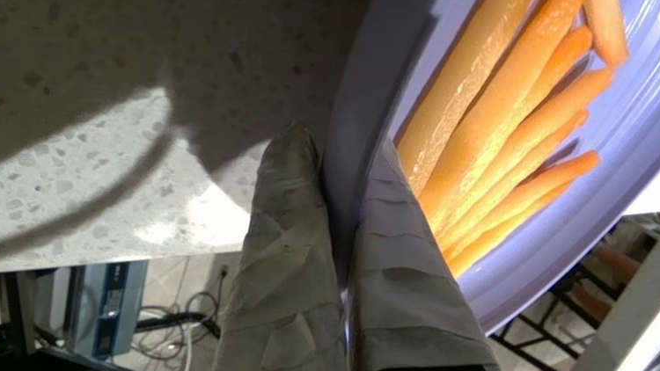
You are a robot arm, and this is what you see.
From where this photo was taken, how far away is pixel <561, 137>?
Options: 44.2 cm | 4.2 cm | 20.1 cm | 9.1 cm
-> 20.1 cm
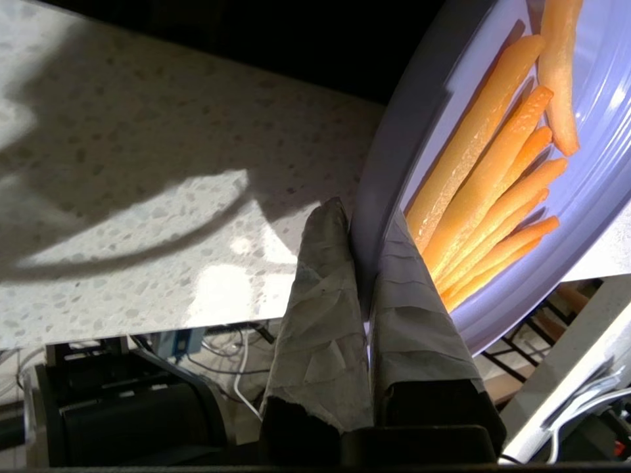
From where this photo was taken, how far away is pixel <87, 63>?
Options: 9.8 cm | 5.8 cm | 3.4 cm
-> 9.8 cm
